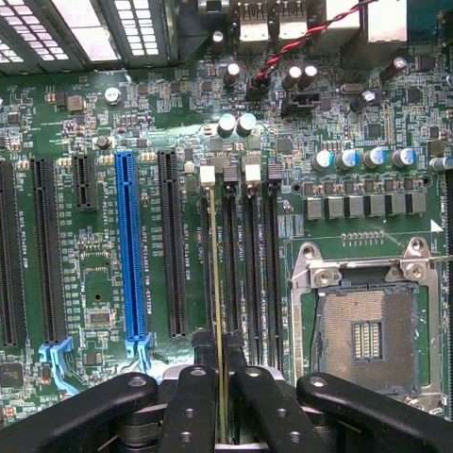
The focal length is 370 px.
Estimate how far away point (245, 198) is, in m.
0.183
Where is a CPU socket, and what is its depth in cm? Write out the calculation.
Position in the image: (364, 334)
Edge pixels: (291, 329), (439, 324)
Size in pixels = sqrt((439 - 291)^2 + (329 - 324)^2) = 148 px
True size ≈ 7.7 cm
Depth = focal length * true size / size in pixels = 370 * 7.7 / 148 = 19.2 cm
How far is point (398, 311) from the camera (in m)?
0.188
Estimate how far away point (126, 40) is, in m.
0.155
